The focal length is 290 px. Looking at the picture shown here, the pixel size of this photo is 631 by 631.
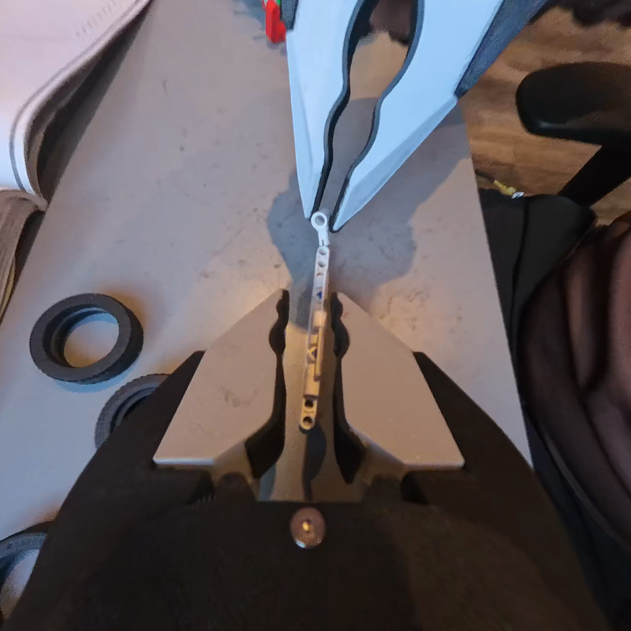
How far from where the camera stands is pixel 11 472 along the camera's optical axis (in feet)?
0.404

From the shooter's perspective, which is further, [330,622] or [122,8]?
[122,8]

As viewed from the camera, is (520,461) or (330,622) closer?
(330,622)

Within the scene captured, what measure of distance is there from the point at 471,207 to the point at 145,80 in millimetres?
248

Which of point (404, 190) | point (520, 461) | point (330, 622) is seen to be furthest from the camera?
point (404, 190)

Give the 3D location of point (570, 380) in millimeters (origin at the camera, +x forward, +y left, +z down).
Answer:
(239, -205, 53)

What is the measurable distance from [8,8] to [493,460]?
378 mm

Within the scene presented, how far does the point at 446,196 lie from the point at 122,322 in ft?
0.726

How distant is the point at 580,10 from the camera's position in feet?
0.716

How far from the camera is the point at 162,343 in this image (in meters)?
0.152

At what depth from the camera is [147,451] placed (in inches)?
2.53

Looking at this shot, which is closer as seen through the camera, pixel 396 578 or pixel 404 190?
pixel 396 578

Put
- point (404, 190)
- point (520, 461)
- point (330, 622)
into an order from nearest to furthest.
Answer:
1. point (330, 622)
2. point (520, 461)
3. point (404, 190)

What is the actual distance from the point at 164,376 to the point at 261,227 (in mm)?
105

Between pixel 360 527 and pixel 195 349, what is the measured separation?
12.8cm

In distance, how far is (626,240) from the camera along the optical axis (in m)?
0.233

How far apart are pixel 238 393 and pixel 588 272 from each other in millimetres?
316

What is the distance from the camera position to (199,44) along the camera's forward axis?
22.8 centimetres

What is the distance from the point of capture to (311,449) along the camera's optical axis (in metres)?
0.147

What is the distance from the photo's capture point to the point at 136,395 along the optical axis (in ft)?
0.405

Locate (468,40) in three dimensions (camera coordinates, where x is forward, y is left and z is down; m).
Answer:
(0.098, -0.049, -0.089)

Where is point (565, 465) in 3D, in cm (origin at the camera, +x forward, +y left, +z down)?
(24.7, -20.8, 12.6)

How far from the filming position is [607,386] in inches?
8.26
